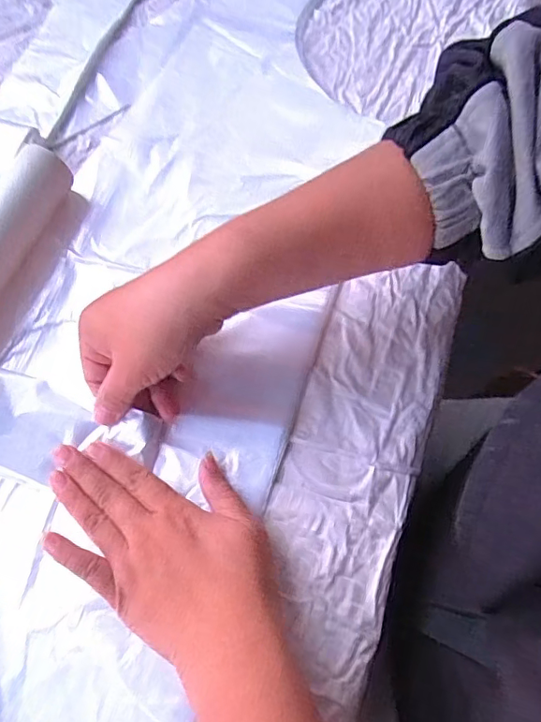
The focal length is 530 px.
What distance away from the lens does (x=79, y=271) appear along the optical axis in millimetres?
360

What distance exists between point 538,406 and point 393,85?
1.186 ft

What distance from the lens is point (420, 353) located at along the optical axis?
1.175ft

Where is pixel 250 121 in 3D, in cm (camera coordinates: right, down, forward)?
(-1.7, -18.4, 41.7)

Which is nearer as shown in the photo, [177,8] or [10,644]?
[10,644]

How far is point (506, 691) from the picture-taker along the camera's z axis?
0.207m

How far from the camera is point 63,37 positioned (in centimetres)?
44.7

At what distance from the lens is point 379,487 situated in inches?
12.73

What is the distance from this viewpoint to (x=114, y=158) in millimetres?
399

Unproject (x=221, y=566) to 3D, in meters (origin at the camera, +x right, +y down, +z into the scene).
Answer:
(-0.026, 0.105, 0.260)

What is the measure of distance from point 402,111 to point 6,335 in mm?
346

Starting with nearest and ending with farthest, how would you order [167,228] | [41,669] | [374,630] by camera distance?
[41,669] → [374,630] → [167,228]

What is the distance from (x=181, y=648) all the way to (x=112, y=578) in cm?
5.3

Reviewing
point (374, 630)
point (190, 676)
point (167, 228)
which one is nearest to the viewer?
point (190, 676)

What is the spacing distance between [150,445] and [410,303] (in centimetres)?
19.9

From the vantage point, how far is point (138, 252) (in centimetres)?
37.0

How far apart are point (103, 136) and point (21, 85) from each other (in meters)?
0.084

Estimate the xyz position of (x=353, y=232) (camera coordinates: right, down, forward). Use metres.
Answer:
(0.041, -0.064, 0.273)

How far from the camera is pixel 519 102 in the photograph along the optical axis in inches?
10.11

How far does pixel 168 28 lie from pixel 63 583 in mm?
441

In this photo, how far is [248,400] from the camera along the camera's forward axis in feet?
1.086

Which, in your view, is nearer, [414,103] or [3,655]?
[3,655]

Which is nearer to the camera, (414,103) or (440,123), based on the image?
(440,123)
